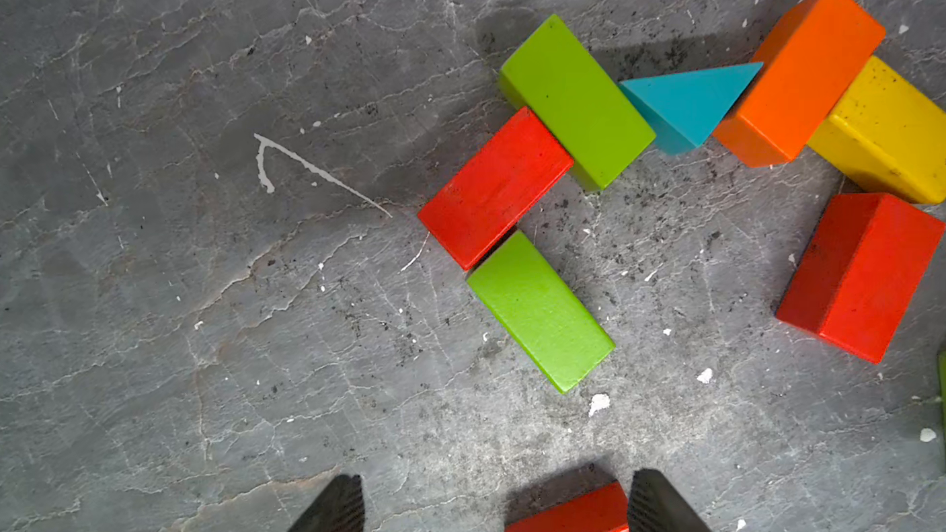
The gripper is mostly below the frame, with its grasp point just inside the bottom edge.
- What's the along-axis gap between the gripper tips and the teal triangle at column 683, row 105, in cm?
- Roughly 11.8 centimetres ahead of the tips.
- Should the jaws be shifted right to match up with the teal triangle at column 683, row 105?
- yes
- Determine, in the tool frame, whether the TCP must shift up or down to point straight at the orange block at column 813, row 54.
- It's up in the gripper's frame.
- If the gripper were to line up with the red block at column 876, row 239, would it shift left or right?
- Right.
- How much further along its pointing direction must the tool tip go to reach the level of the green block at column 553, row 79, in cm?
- Something like 12.0 centimetres.
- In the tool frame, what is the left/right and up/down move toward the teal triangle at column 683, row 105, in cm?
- Move 7.3 centimetres right and 5.6 centimetres up.
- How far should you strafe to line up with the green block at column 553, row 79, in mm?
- Estimate: 22 millimetres right.
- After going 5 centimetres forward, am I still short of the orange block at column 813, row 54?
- yes
